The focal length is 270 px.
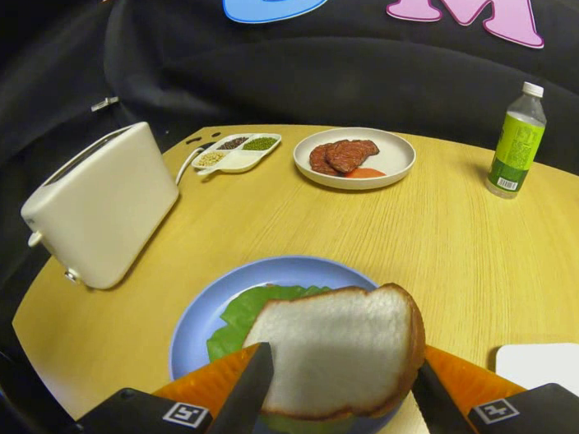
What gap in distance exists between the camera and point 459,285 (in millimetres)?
229

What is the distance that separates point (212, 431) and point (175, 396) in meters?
0.03

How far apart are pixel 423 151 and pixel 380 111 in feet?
0.57

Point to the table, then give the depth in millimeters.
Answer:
(465, 242), 274 millimeters

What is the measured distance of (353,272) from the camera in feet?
0.75

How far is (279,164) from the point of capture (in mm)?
485

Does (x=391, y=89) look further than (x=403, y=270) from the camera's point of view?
Yes

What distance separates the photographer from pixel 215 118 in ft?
2.50

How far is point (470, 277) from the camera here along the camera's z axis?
23.3 centimetres

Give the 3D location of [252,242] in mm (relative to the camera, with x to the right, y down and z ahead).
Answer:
(-45, 35, 327)

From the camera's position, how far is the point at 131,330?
244 mm

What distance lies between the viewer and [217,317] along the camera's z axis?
22.8 centimetres

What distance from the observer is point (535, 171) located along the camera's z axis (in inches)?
14.98

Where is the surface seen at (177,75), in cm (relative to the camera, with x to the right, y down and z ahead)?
(-37.5, -51.1, 67.9)

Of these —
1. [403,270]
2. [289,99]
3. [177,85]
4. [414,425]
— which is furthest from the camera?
[177,85]

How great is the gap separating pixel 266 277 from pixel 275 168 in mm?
271

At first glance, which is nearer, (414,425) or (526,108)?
(414,425)

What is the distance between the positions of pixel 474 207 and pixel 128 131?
0.49 meters
